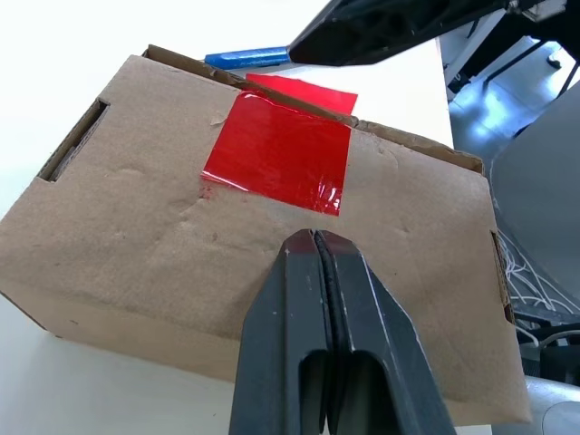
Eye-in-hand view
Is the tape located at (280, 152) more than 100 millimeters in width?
no

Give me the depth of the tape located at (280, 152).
Somewhere near 4.9 inches.

